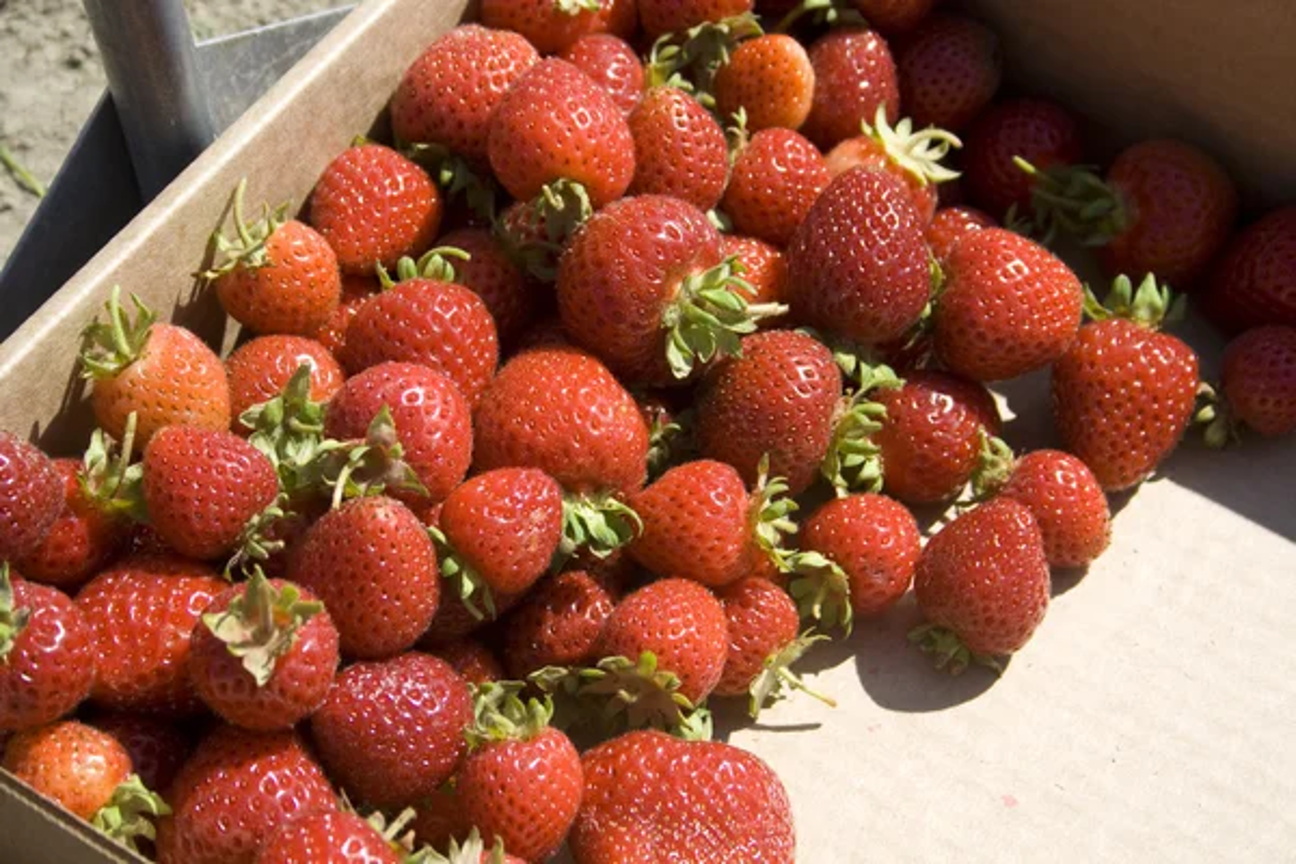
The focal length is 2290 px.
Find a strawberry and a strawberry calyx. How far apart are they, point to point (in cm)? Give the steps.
Strawberry: pixel (651, 290), depth ~ 46.0 cm
Strawberry calyx: pixel (711, 316), depth ~ 46.5 cm
Difference across the image ~ 1.3 cm
Depth difference = 46.5 - 46.0 = 0.5 cm
Distance = sqrt(difference across the image**2 + depth difference**2) = sqrt(1.3**2 + 0.5**2) = 1.4 cm
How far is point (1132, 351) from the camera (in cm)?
50.3
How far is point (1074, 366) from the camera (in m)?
0.508
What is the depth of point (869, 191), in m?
0.484
